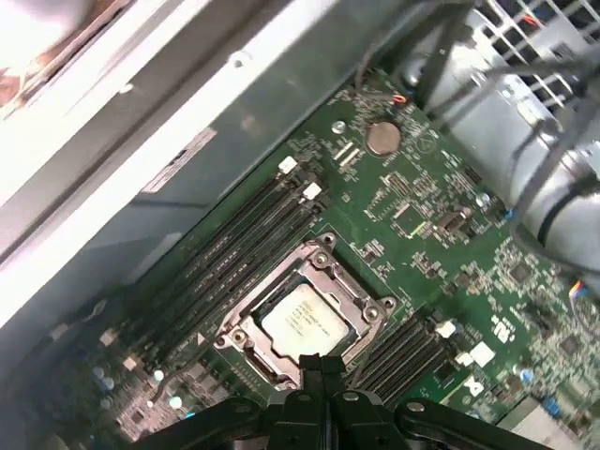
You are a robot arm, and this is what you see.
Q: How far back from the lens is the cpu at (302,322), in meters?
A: Around 0.231 meters.
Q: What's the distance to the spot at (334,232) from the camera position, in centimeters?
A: Looks like 23.7 centimeters.
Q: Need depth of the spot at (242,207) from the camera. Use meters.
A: 0.232 meters or so.
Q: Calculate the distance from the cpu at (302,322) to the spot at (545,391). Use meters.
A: 0.169 meters or so.
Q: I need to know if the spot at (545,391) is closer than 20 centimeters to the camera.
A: No
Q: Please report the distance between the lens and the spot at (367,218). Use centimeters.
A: 23.6 centimeters or so.
